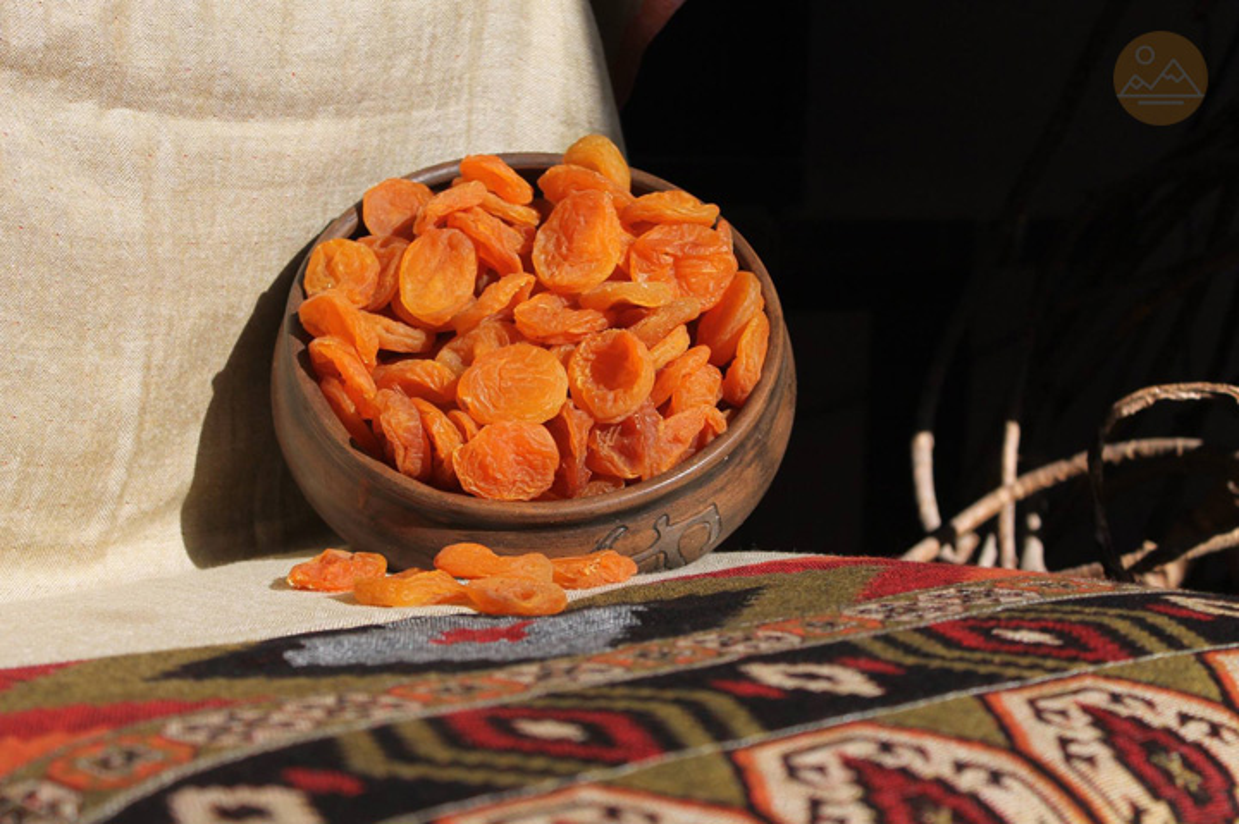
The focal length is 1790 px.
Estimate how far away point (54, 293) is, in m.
0.664
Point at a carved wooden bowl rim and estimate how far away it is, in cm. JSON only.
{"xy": [529, 510], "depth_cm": 62.2}
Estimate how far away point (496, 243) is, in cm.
67.5
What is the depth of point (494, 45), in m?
0.798
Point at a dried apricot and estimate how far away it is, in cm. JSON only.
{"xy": [412, 590], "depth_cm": 60.0}
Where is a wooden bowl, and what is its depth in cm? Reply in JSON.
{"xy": [530, 525], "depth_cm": 62.6}
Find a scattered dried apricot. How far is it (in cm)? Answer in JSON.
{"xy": [336, 570], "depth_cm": 63.3}
